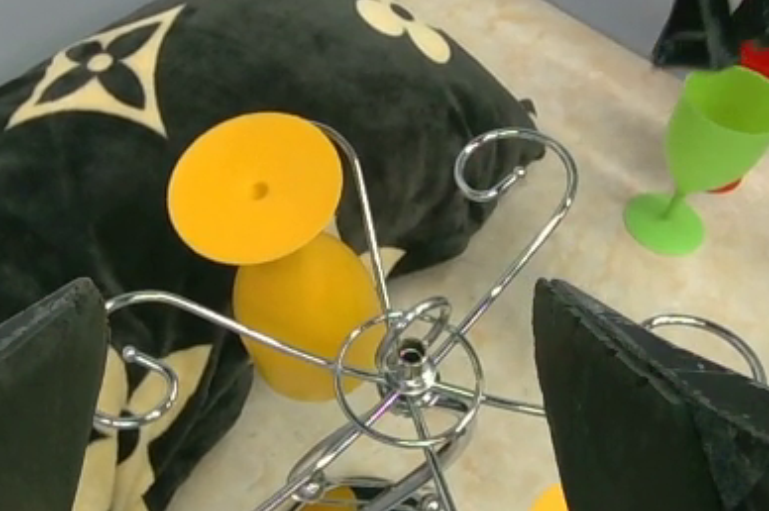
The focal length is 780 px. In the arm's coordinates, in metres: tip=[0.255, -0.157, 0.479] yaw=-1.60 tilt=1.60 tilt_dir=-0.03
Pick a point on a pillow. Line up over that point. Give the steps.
Pillow: pixel (30, 193)
Going straight down, the gripper lands: below the picture
Gap right in the picture: about -0.196 m
Gap up in the picture: about 0.250 m
Picture right, in the arm's axes = (cos(yaw), sin(yaw)) = (cos(-1.60), sin(-1.60)) = (-0.029, -1.000)
Picture up, in the arm's axes = (-sin(yaw), cos(yaw)) = (1.000, -0.029)
Move = gap right * picture right + gap up * picture up = -0.196 * (-0.029, -1.000) + 0.250 * (1.000, -0.029) = (0.256, 0.189) m
New position = tip + move = (0.255, -0.157) + (0.256, 0.189) = (0.511, 0.032) m
Length of the move = sqrt(0.256^2 + 0.189^2) = 0.318 m
Lined up already (within 0.02 m)? 0.318 >= 0.02, so no
